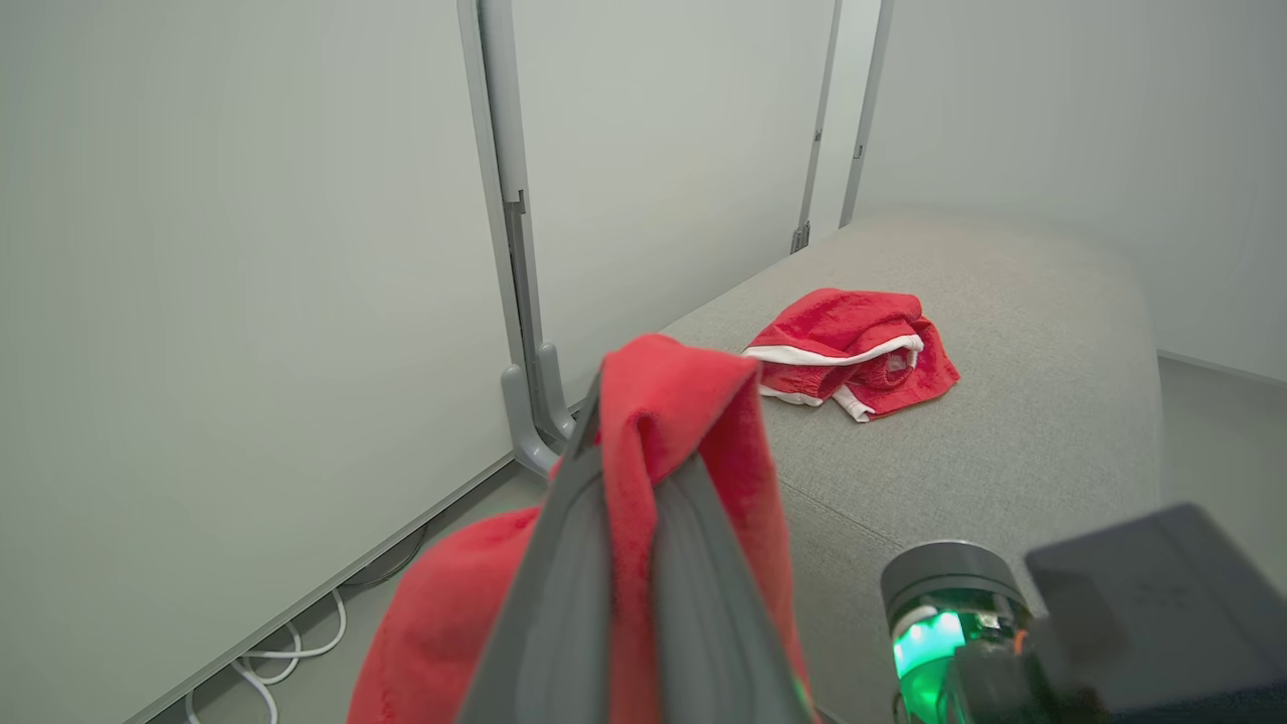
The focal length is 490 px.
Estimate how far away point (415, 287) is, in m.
0.61
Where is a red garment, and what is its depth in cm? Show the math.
Position in the image: (847, 348)
Endpoints: (824, 288), (870, 418)
Apparent size = √((870 − 824)² + (418 − 288)²) = 138 px
Real size ≈ 14.0 cm
Distance from the camera = focal length × real size / apparent size = 490 × 14.0 / 138 = 49.7 cm
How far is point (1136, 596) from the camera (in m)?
0.07
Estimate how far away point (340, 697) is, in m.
0.57
